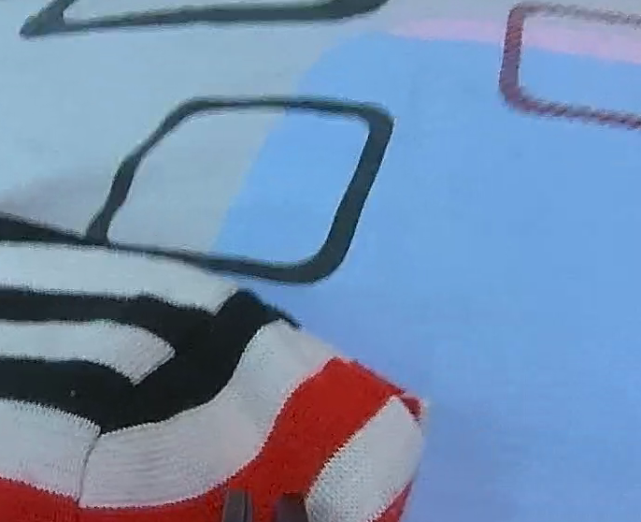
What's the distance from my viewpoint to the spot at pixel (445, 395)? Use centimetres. 21.0
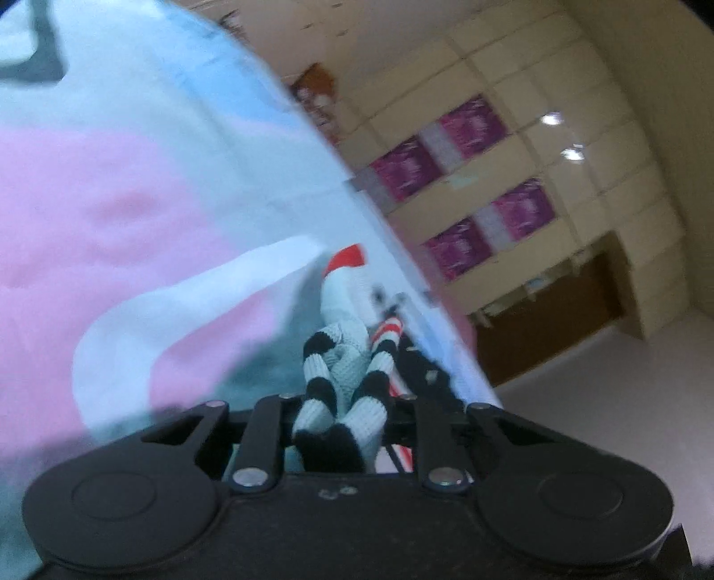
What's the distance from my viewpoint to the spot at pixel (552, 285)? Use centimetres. 267.0
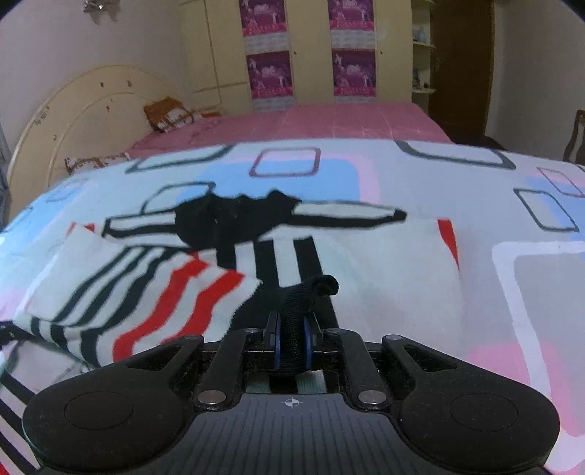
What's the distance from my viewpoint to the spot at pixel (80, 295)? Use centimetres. 22.0
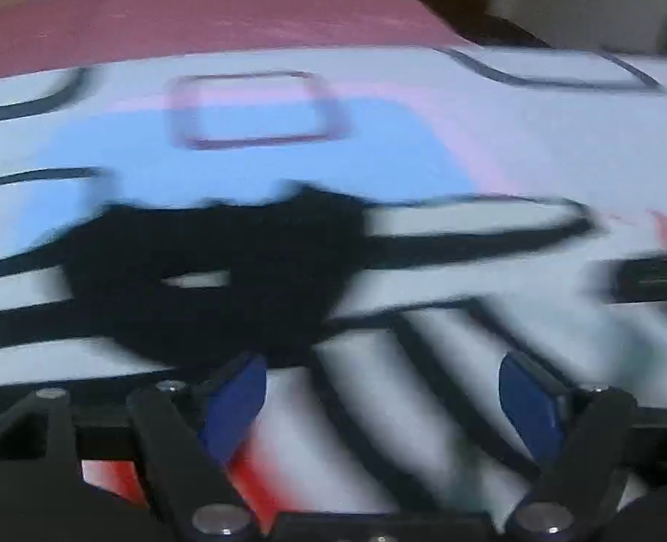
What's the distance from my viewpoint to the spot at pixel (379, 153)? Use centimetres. 30.7
